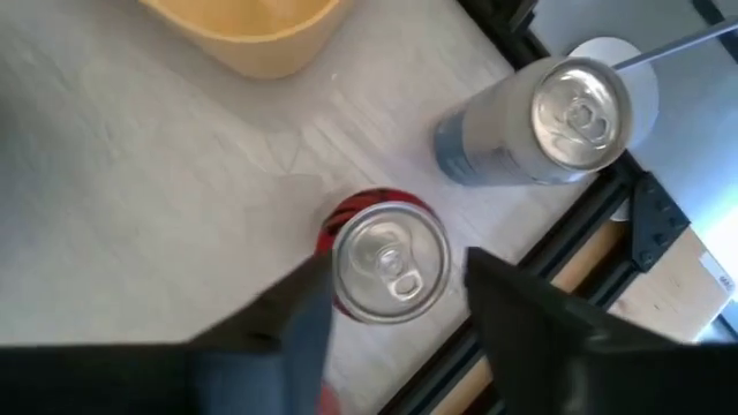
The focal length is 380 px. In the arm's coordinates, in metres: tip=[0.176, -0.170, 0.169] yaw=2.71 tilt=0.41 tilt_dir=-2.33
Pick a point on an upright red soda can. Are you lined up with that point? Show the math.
Upright red soda can: pixel (390, 258)
Going straight down, the gripper lands at: (381, 257)
Error right in the image ≈ 0.004 m
Error up in the image ≈ -0.001 m
Image right, in the arm's axes = (cos(yaw), sin(yaw)) = (cos(2.71), sin(2.71)) = (-0.908, 0.418)
Image up, in the arm's axes = (-sin(yaw), cos(yaw)) = (-0.418, -0.908)
Move = error right * image right + error up * image up = 0.004 * (-0.908, 0.418) + (-0.001) * (-0.418, -0.908) = (-0.003, 0.003) m
Target = tip + move = (0.176, -0.170) + (-0.003, 0.003) = (0.173, -0.167) m
Distance to move = sqrt((-0.003)^2 + 0.003^2) = 0.004 m
Lined up (within 0.02 m)? 0.004 < 0.02, so yes
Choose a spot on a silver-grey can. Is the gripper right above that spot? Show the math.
Silver-grey can: pixel (554, 121)
Going straight down, the gripper lands at: (381, 257)
Error right in the image ≈ 0.087 m
Error up in the image ≈ 0.061 m
Image right, in the arm's axes = (cos(yaw), sin(yaw)) = (cos(2.71), sin(2.71)) = (-0.908, 0.418)
Image up, in the arm's axes = (-sin(yaw), cos(yaw)) = (-0.418, -0.908)
Move = error right * image right + error up * image up = 0.087 * (-0.908, 0.418) + 0.061 * (-0.418, -0.908) = (-0.104, -0.019) m
Target = tip + move = (0.176, -0.170) + (-0.104, -0.019) = (0.072, -0.189) m
Distance to move = sqrt((-0.104)^2 + (-0.019)^2) = 0.106 m
Lined up (within 0.02 m)? 0.106 >= 0.02, so no
